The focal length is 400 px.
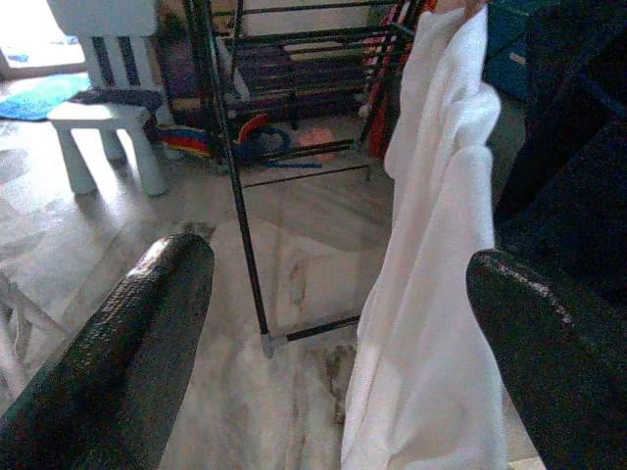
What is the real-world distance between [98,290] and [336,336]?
63.2 centimetres

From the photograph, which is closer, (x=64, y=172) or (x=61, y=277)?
(x=61, y=277)

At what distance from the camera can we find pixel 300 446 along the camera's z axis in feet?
2.575

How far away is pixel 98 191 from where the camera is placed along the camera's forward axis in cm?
134.7

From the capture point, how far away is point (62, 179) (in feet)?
4.545

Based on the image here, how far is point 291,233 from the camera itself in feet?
3.984

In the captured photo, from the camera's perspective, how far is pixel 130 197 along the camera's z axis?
4.349 ft

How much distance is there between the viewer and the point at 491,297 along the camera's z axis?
0.304ft

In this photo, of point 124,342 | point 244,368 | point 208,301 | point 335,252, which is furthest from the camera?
point 335,252

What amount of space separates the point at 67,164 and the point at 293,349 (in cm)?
95.9

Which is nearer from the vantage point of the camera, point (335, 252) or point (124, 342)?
point (124, 342)

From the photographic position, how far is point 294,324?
3.225ft

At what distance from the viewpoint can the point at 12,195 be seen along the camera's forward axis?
1.312m

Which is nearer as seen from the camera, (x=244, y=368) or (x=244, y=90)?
(x=244, y=90)

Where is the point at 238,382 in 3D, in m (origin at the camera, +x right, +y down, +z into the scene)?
(-0.173, 0.323, 0.875)

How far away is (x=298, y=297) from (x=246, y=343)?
180 millimetres

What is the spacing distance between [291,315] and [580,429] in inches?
37.76

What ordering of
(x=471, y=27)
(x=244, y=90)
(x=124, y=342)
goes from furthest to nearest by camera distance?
1. (x=244, y=90)
2. (x=471, y=27)
3. (x=124, y=342)

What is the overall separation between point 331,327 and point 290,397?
0.186 metres

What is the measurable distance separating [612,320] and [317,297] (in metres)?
0.989

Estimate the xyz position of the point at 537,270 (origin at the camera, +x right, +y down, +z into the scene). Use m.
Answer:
(0.046, 0.007, 0.082)

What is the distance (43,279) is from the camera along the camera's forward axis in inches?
41.69

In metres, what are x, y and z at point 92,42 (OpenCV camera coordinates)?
(-0.714, -0.613, 1.253)
